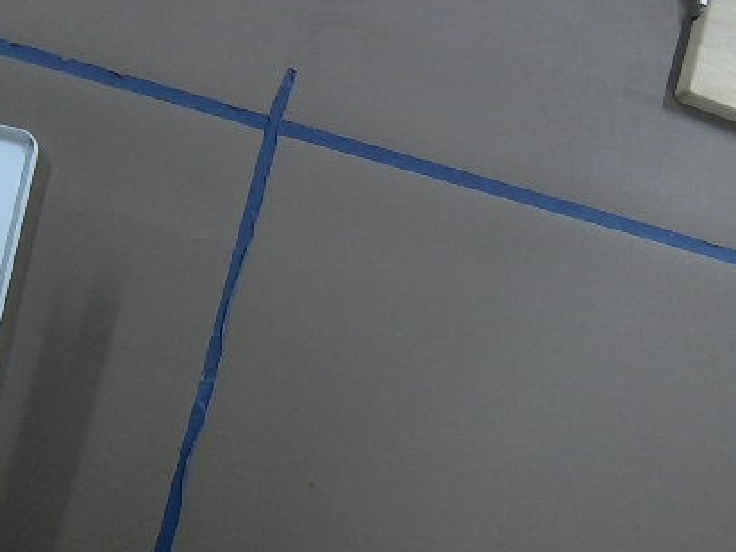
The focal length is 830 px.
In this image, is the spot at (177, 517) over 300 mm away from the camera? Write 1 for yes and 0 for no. 1
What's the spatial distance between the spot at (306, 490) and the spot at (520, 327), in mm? Roughly 172 mm in a straight line.
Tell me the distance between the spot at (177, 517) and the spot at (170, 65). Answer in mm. My estimate is 278 mm.
